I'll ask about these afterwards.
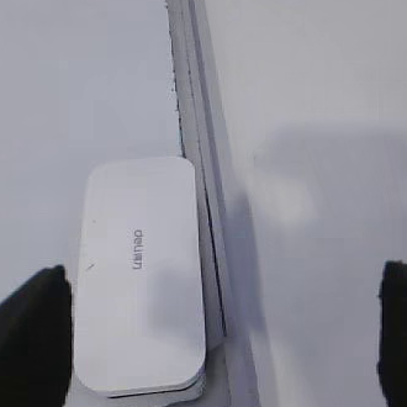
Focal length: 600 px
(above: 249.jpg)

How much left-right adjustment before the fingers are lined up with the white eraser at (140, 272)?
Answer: It comes to 0.038m left.
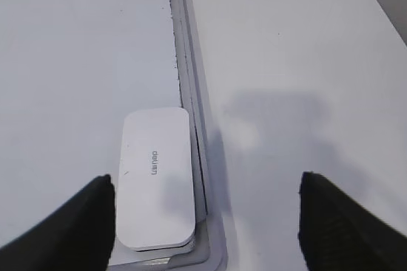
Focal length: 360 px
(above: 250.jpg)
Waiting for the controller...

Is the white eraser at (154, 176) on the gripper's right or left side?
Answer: I'd say left.
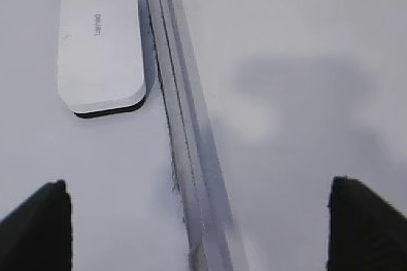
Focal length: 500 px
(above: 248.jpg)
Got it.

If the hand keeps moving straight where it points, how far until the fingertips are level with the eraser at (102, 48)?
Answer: That'd be 0.262m.
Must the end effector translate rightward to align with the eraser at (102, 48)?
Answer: no
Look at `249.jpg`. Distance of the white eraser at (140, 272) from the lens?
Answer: Estimated at 0.297m.
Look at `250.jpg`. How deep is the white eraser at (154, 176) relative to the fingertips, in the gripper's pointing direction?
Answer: About 0.153m along the axis.
